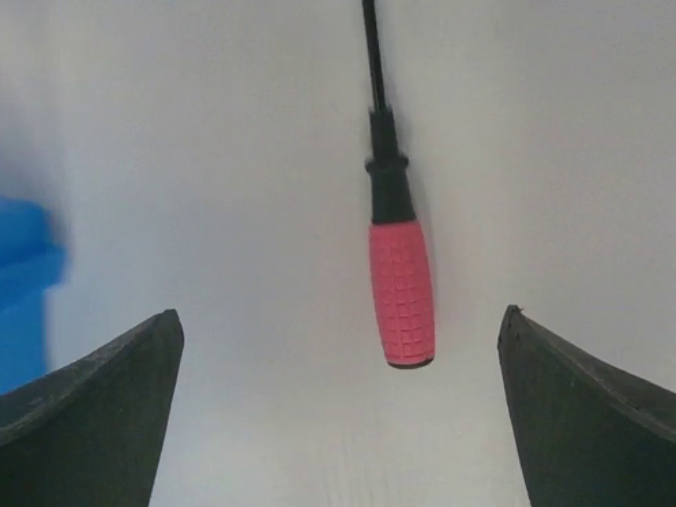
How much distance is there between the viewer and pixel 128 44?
0.709 feet

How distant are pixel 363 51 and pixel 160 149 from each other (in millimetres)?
85

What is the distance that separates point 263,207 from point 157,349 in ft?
0.34

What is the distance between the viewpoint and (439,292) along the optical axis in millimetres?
228

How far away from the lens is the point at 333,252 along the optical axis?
0.750 ft

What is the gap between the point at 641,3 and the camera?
19.4 cm

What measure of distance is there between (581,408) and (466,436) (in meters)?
0.15

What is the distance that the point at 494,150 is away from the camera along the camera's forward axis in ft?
0.69

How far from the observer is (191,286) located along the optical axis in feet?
0.78

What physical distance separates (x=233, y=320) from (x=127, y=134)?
0.08 metres

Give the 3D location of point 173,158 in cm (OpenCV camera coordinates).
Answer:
(-6.3, -3.6, 22.6)

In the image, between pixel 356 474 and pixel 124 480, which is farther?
pixel 356 474

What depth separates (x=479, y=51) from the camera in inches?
8.02

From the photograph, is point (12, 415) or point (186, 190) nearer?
point (12, 415)

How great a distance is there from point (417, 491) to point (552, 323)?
0.09m

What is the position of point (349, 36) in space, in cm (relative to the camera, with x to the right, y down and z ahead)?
(0.4, -7.7, 20.7)

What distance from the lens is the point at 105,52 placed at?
0.22 meters

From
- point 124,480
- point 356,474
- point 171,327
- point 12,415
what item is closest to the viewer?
point 12,415

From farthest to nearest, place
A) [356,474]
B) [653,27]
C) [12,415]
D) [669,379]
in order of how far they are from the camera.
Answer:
[356,474], [669,379], [653,27], [12,415]

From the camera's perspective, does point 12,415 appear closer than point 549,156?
Yes

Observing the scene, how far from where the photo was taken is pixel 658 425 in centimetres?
7.7

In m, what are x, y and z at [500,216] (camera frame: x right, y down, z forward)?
(0.061, -0.014, 0.218)

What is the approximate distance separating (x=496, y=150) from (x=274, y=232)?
89mm
